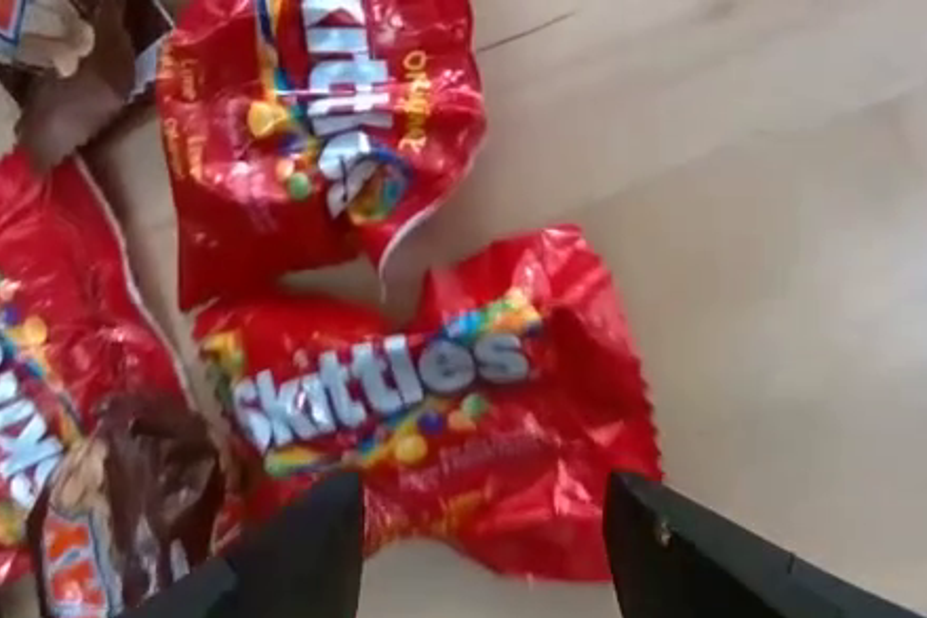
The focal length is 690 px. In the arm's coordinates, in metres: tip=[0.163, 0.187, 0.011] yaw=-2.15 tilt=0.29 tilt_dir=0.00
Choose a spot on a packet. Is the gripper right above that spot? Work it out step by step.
Packet: at (483, 408)
Going straight down, the gripper lands at: (497, 487)
Error right in the image ≈ -0.002 m
Error up in the image ≈ 0.014 m
Image right, in the arm's axes = (cos(yaw), sin(yaw)) = (cos(-2.15), sin(-2.15)) = (-0.547, -0.837)
Image up, in the arm's axes = (-sin(yaw), cos(yaw)) = (0.837, -0.547)
Move = error right · image right + error up · image up = -0.002 · (-0.547, -0.837) + 0.014 · (0.837, -0.547) = (0.013, -0.006) m
Target = tip + move = (0.163, 0.187) + (0.013, -0.006) = (0.176, 0.181) m
Length of the move = √(0.013² + (-0.006)²) = 0.014 m
Lined up (within 0.02 m)? 0.014 < 0.02, so yes
